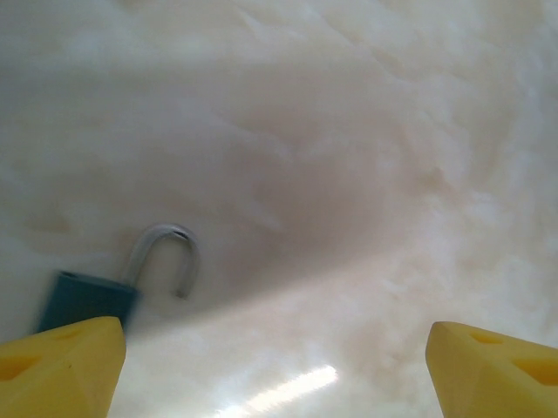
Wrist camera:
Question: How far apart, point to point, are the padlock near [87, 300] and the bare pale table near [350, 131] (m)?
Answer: 0.114

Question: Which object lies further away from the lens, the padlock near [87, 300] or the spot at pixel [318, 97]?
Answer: spot at pixel [318, 97]

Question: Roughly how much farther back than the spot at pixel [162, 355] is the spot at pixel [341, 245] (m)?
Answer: 0.026

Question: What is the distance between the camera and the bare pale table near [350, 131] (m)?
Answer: 0.142

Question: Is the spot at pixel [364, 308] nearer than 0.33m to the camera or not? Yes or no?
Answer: Yes.

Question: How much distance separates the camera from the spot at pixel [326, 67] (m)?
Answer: 0.138

